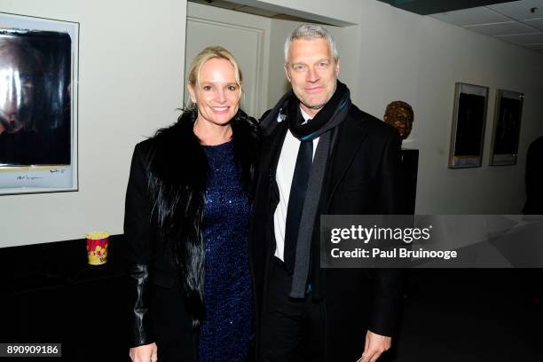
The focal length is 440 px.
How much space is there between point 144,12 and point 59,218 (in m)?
1.36

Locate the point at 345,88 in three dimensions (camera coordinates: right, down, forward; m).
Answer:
(0.31, -0.38, 1.82)

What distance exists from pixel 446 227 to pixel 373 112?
6.95 ft

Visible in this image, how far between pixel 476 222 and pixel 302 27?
5.30m

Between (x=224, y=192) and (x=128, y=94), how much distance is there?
147cm

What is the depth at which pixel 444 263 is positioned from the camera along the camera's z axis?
5.47m

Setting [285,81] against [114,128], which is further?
[285,81]

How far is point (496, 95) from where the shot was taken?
6145 millimetres

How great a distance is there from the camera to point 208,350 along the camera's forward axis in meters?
1.69

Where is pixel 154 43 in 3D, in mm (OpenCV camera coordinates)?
(-747, -878, 2824)

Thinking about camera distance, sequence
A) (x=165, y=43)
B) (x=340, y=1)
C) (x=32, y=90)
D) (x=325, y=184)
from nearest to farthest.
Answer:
(x=325, y=184), (x=32, y=90), (x=165, y=43), (x=340, y=1)

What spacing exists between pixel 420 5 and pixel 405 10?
0.72ft

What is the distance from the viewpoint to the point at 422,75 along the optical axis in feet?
16.3

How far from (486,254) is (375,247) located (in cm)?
475

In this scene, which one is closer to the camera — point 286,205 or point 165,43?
point 286,205

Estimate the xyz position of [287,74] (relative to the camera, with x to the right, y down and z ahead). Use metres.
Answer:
(0.07, -0.45, 1.87)

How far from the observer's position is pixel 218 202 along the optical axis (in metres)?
1.62

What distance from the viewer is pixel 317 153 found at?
5.61ft

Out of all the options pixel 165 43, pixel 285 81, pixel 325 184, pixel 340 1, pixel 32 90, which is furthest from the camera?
pixel 285 81

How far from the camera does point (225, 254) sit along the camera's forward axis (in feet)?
5.38

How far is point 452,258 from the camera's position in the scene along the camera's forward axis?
5645 mm

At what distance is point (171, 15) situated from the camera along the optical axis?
9.44 ft

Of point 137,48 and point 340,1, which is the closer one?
point 137,48
